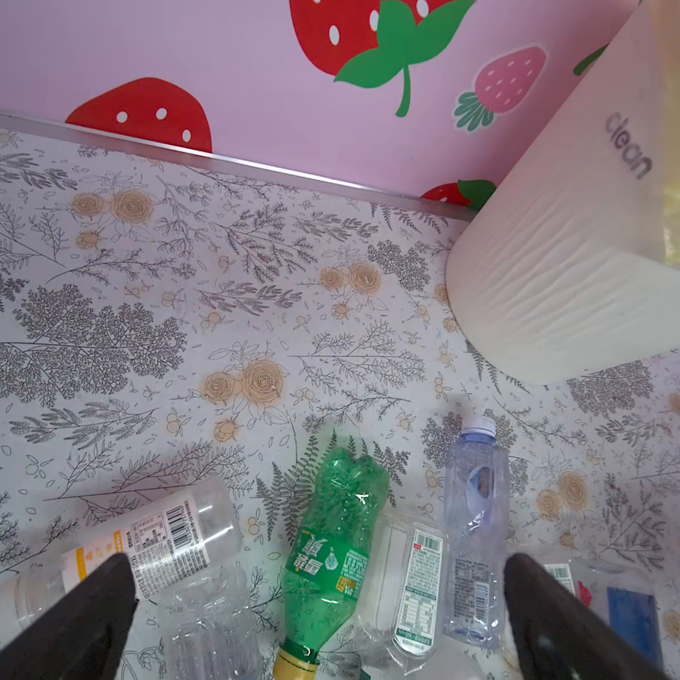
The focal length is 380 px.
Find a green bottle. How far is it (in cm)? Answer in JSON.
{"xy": [328, 560], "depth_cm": 28.0}
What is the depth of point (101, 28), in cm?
34.9
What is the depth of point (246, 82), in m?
0.397
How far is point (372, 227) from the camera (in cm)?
47.9
